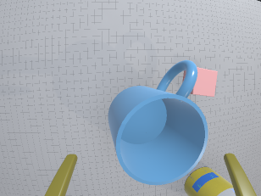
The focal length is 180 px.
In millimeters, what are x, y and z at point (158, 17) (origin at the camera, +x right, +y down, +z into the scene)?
(33, -97, 207)

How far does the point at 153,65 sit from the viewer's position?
21.3 cm

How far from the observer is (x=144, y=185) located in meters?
0.232

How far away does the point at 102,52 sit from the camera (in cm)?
20.1

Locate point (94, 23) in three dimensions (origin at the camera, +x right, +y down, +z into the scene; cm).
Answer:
(-4.2, -8.4, 19.5)

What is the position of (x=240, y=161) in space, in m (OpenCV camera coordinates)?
(0.184, 0.112, 0.261)

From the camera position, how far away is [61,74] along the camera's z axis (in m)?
0.196

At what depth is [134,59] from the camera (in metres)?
0.208

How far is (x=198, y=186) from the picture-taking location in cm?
21.0

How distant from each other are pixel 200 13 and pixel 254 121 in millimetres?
195

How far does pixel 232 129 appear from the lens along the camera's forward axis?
9.75 inches

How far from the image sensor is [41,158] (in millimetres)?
203

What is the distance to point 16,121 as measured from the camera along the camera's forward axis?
19.3 cm
